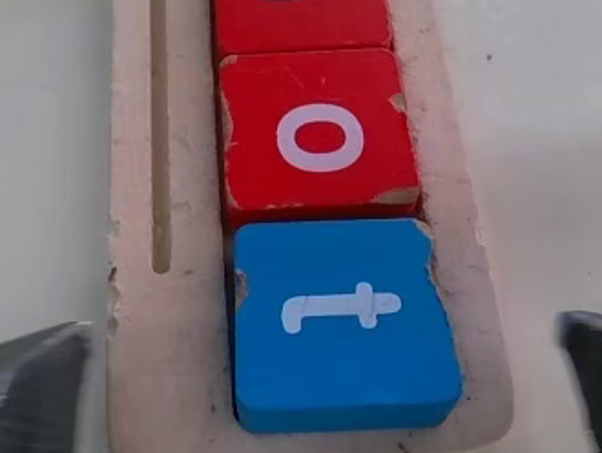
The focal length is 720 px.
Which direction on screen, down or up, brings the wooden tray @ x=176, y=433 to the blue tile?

Up.

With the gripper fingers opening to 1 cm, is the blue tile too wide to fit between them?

Yes.

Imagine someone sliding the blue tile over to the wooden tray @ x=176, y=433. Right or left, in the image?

Left.

